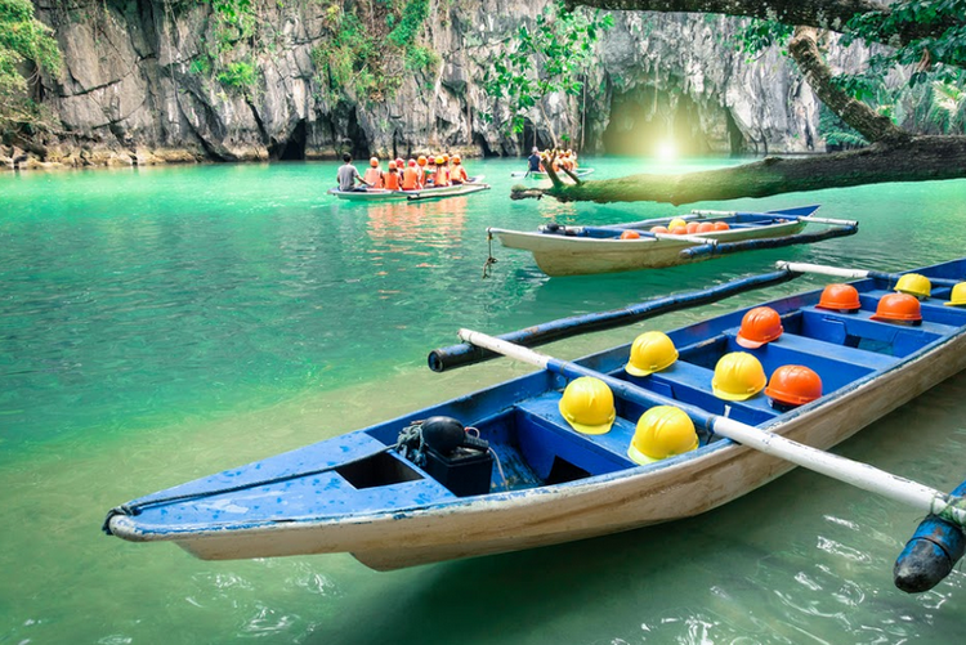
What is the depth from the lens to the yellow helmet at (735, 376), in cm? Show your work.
Edges: (712, 378), (766, 378)
True size parallel to the image plane ≈ 33.6 cm
Apparent size = 766 - 712 = 54 px
Focal length ≈ 660 px
Distance from the camera = focal length · true size / apparent size = 660 · 33.6 / 54 = 410.7 cm
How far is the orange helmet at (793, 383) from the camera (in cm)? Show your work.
Edges: (764, 389), (822, 389)
True size parallel to the image plane ≈ 33.4 cm
Apparent size = 822 - 764 = 58 px
Distance from the camera = focal length · true size / apparent size = 660 · 33.4 / 58 = 380.1 cm
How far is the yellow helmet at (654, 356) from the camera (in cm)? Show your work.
Edges: (629, 353), (678, 353)
True size parallel to the image plane ≈ 32.3 cm
Apparent size = 678 - 629 = 49 px
Distance from the camera = focal length · true size / apparent size = 660 · 32.3 / 49 = 435.1 cm
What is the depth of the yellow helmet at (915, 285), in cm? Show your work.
Edges: (896, 280), (931, 290)
True size parallel to the image plane ≈ 33.0 cm
Apparent size = √((931 - 896)² + (290 - 280)²) = 36 px
Distance from the camera = focal length · true size / apparent size = 660 · 33.0 / 36 = 605.0 cm
